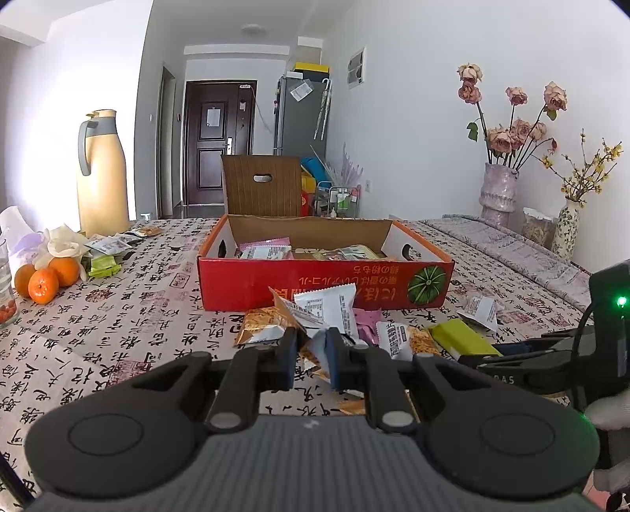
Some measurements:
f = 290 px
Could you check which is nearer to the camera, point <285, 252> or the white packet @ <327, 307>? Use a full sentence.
Out of point <285, 252> and the white packet @ <327, 307>, closest to the camera is the white packet @ <327, 307>.

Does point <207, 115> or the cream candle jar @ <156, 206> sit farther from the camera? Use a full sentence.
I'd need a view that shows the cream candle jar, and this one doesn't.

